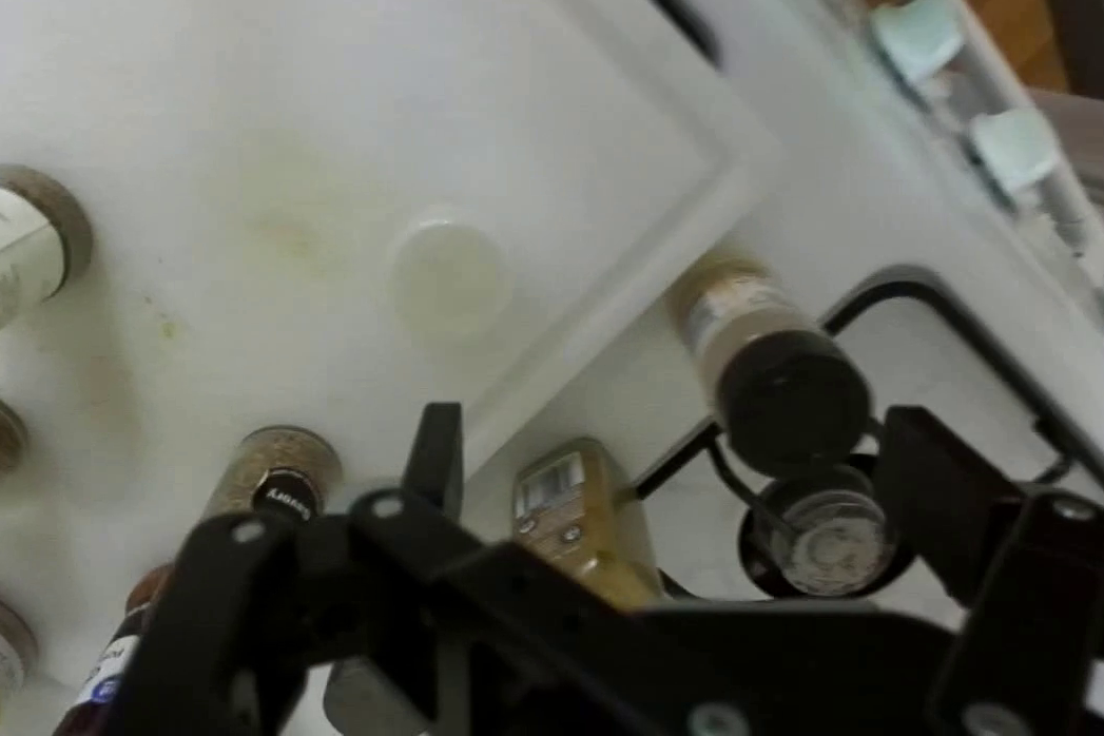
1. In this picture, how far from the camera is the cap at (x=795, y=405)? (in centimetres) Round it.
24 cm
2. What does the cap at (x=795, y=405) measure across? (in centimetres) Round it.
4 cm
